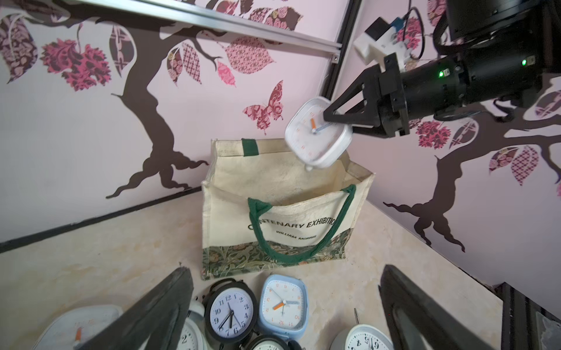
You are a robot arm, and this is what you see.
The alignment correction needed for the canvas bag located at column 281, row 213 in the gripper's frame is 0.2 centimetres to the left and 10.6 centimetres down.
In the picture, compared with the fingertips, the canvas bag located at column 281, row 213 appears higher.
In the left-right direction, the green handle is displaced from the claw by 3.2 centimetres to the left.
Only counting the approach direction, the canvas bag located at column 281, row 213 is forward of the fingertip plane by 17.6 centimetres.
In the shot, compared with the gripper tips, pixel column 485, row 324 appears lower.
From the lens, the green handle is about 27.6 centimetres away.
